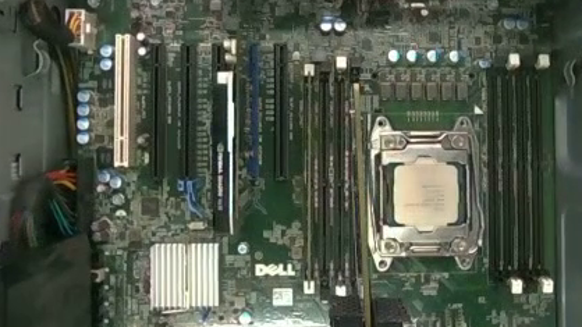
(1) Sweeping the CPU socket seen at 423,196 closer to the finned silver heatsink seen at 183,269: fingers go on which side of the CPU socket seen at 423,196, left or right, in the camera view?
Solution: right
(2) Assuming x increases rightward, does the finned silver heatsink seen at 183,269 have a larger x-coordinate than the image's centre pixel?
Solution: no
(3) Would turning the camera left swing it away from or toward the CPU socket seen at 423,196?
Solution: away from
